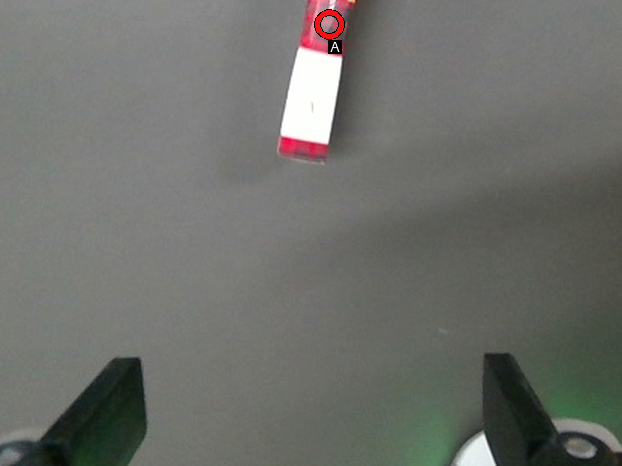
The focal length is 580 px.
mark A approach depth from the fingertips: 0.319 m
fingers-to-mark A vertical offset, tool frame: up: 0.118 m
